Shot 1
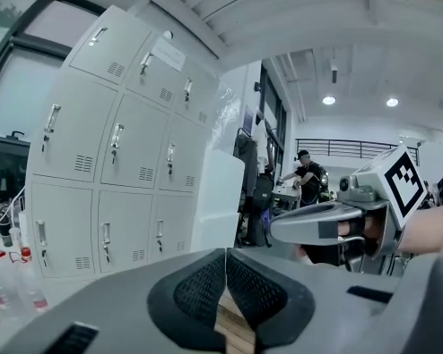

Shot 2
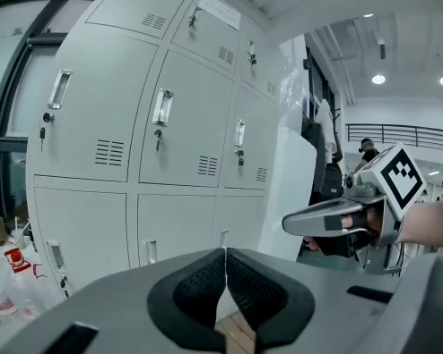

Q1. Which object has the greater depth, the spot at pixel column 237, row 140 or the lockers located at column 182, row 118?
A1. spot at pixel column 237, row 140

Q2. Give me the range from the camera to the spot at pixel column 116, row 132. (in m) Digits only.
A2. 0.30

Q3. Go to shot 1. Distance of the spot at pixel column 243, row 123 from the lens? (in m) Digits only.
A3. 2.28

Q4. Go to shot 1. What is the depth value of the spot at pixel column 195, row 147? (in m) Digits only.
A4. 0.92

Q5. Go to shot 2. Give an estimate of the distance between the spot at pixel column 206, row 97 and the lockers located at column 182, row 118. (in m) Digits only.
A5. 0.12

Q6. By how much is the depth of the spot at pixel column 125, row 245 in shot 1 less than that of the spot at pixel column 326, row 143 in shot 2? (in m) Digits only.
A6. 0.54

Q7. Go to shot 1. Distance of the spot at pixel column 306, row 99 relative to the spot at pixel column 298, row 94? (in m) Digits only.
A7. 0.69

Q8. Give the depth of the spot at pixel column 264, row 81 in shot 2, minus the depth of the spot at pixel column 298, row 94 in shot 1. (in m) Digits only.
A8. -4.23

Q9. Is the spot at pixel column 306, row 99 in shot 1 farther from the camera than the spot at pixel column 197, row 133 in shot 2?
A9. yes

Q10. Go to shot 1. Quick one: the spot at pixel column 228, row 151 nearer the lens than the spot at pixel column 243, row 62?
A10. yes

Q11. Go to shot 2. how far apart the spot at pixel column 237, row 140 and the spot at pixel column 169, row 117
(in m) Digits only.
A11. 0.28

